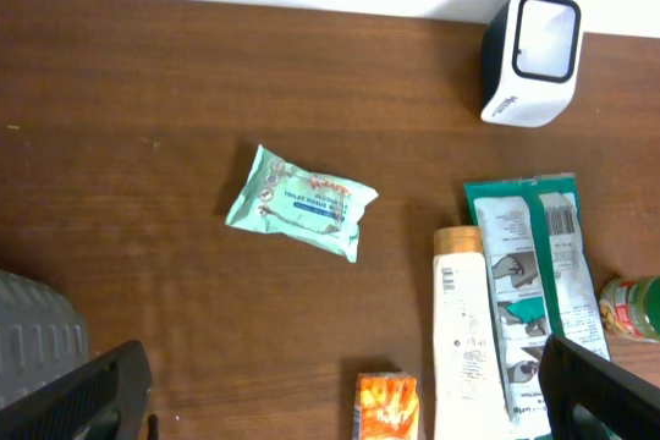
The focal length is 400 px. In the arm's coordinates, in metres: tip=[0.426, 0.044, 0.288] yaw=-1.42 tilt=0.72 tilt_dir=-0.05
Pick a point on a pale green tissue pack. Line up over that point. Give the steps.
Pale green tissue pack: at (298, 203)
Going straight down, the gripper lands at: (292, 328)
Offset right in the picture ≈ 0.000 m
Offset up in the picture ≈ 0.113 m
Picture right, in the arm's axes = (cos(yaw), sin(yaw)) = (cos(-1.42), sin(-1.42)) = (0.150, -0.989)
Picture up, in the arm's axes = (-sin(yaw), cos(yaw)) = (0.989, 0.150)
Move = offset right * picture right + offset up * picture up = 0.000 * (0.150, -0.989) + 0.113 * (0.989, 0.150) = (0.112, 0.017) m
Target = tip + move = (0.426, 0.044) + (0.112, 0.017) = (0.538, 0.061) m
Length of the move = sqrt(0.112^2 + 0.017^2) = 0.113 m
Lined up before the move (within 0.02 m)? 0.113 >= 0.02, so no
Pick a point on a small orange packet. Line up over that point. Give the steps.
Small orange packet: at (388, 401)
Going straight down, the gripper lands at: (292, 328)
Offset right in the picture ≈ 0.088 m
Offset up in the picture ≈ -0.063 m
Picture right, in the arm's axes = (cos(yaw), sin(yaw)) = (cos(-1.42), sin(-1.42)) = (0.150, -0.989)
Picture up, in the arm's axes = (-sin(yaw), cos(yaw)) = (0.989, 0.150)
Move = offset right * picture right + offset up * picture up = 0.088 * (0.150, -0.989) + (-0.063) * (0.989, 0.150) = (-0.049, -0.096) m
Target = tip + move = (0.426, 0.044) + (-0.049, -0.096) = (0.377, -0.052) m
Length of the move = sqrt((-0.049)^2 + (-0.096)^2) = 0.108 m
Lined up before the move (within 0.02 m)? 0.108 >= 0.02, so no
